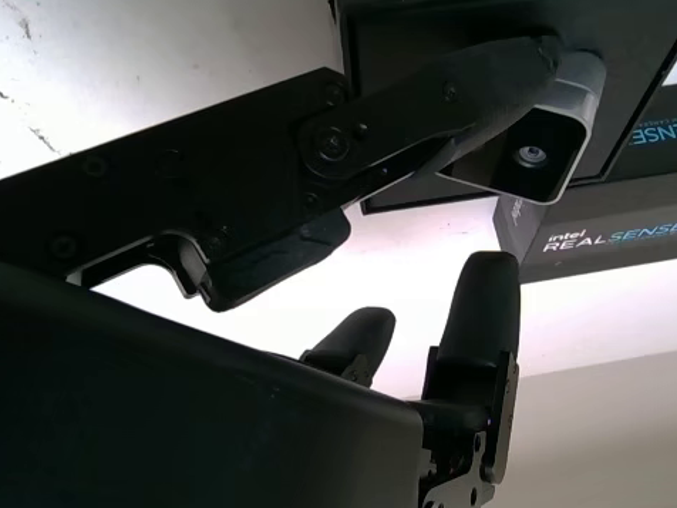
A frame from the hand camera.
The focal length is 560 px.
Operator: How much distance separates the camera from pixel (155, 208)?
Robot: Looks like 8.0 cm.
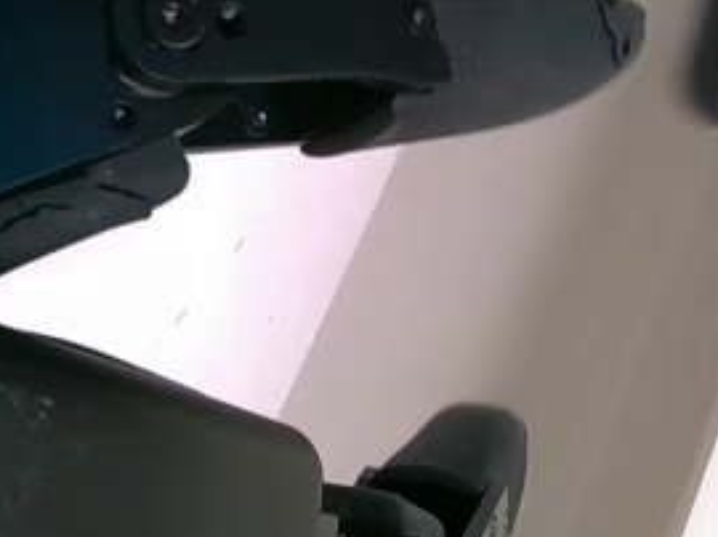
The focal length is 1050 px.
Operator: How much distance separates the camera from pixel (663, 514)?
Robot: Looks like 67.1 cm.
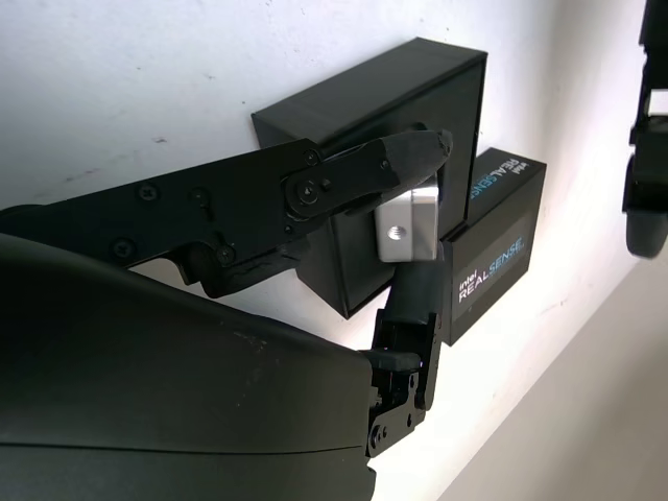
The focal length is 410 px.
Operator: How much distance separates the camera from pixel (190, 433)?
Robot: Looks like 6.0 cm.
